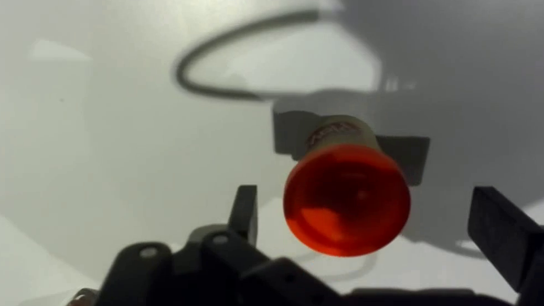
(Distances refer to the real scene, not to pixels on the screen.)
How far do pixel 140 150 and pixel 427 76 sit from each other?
0.153 metres

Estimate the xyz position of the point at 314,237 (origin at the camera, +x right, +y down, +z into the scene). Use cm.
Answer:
(1.8, 3.5, 17.0)

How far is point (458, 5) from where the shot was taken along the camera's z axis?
0.569 ft

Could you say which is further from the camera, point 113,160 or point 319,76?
point 113,160

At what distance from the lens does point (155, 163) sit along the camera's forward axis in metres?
0.226

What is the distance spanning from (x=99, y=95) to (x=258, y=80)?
0.272 feet

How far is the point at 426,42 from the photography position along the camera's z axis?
0.182m

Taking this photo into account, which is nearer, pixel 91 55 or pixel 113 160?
pixel 91 55

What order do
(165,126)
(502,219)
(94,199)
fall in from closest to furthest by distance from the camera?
(502,219), (165,126), (94,199)

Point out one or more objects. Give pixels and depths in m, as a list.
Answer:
- orange-lidded yellow can [347,203]: 0.162 m

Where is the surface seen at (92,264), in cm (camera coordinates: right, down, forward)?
(-11.4, 7.1, 26.5)

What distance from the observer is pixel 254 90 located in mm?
201

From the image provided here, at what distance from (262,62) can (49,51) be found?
10.6 centimetres

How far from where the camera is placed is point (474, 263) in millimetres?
234

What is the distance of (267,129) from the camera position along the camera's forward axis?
0.690 ft

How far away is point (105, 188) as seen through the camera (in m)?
0.238

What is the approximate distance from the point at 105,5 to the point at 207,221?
12.7cm

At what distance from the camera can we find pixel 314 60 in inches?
7.53
